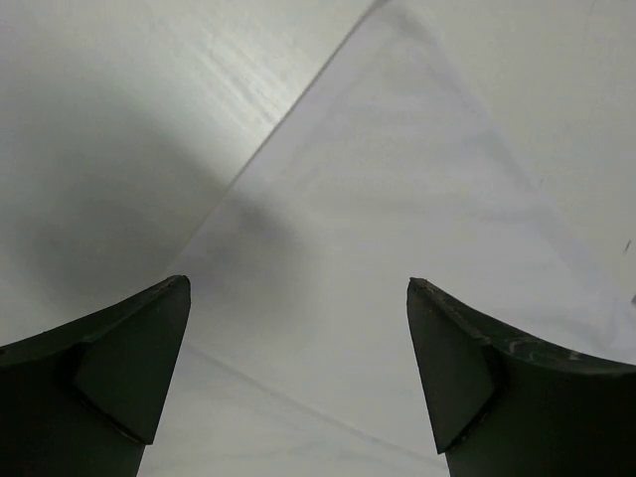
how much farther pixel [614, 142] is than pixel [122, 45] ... 110 mm
